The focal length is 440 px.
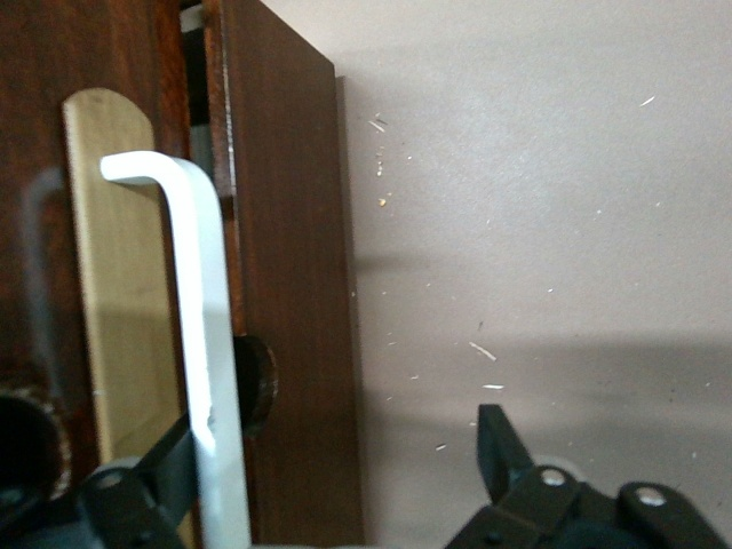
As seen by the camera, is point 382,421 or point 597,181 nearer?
point 597,181

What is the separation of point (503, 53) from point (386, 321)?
0.164 metres

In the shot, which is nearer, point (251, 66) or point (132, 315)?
point (132, 315)

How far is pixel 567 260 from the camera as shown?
0.232m

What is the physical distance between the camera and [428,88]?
9.92 inches

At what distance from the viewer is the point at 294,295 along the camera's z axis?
20.9 centimetres

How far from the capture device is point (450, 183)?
252 millimetres

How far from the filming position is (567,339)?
235mm

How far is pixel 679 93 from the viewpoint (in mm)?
209

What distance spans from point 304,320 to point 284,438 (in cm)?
5.5

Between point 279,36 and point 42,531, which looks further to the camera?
point 279,36

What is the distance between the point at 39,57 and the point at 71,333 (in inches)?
2.98

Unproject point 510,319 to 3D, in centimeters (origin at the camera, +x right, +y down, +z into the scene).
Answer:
(7.8, 2.2, 24.5)

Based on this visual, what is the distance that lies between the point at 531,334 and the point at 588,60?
144 millimetres

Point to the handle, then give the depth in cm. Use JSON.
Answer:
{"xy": [206, 342], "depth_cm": 12.6}

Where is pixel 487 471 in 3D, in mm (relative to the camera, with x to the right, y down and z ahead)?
(34, 56, 127)

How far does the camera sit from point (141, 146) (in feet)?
0.473

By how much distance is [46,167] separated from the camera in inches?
4.71
